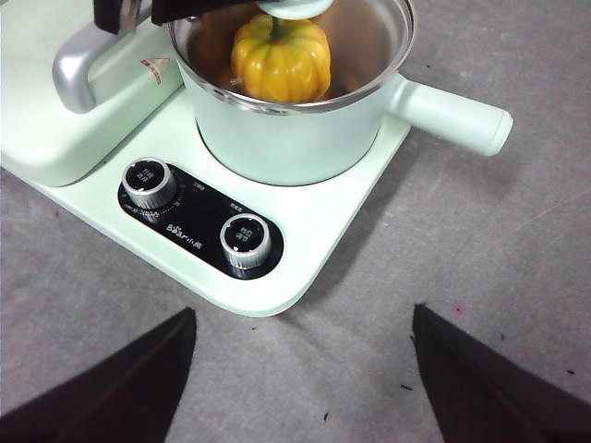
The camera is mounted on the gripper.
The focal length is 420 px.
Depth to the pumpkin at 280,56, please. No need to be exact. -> roughly 12 inches
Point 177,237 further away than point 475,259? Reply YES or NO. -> NO
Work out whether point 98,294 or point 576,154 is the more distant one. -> point 576,154
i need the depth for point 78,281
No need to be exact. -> roughly 13 inches
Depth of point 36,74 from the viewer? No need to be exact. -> roughly 13 inches
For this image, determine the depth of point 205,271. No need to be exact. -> roughly 11 inches
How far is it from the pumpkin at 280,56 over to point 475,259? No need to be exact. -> roughly 9 inches
